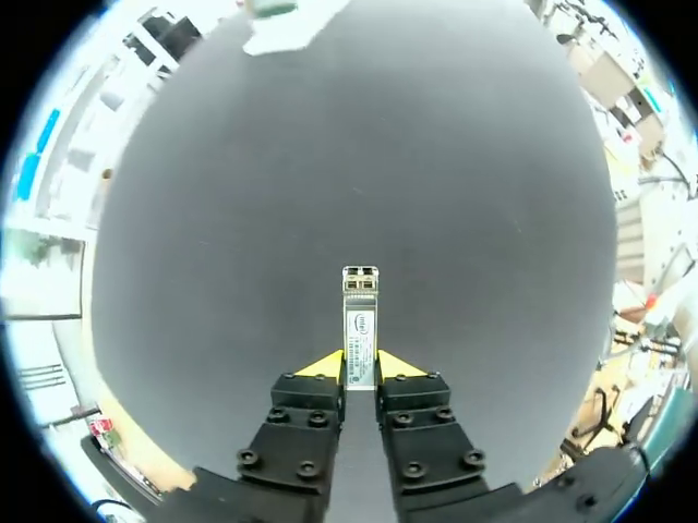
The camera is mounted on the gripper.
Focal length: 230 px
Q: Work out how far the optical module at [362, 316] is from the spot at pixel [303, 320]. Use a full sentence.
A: The segment joining the optical module at [362, 316] and the spot at pixel [303, 320] has a length of 6.3 centimetres.
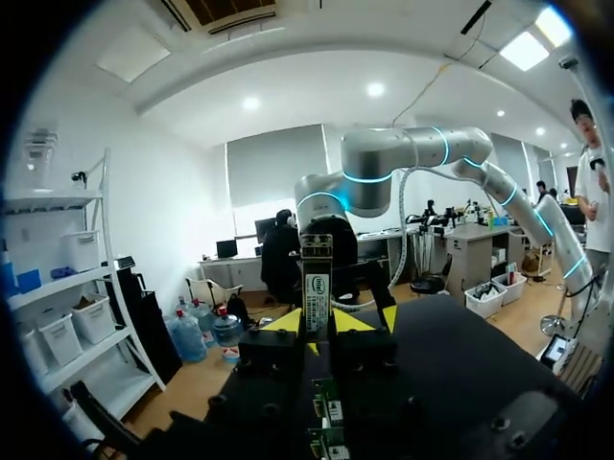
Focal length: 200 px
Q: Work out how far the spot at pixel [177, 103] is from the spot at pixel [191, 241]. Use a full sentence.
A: The segment joining the spot at pixel [177, 103] and the spot at pixel [191, 241] has a length of 176.6 centimetres.
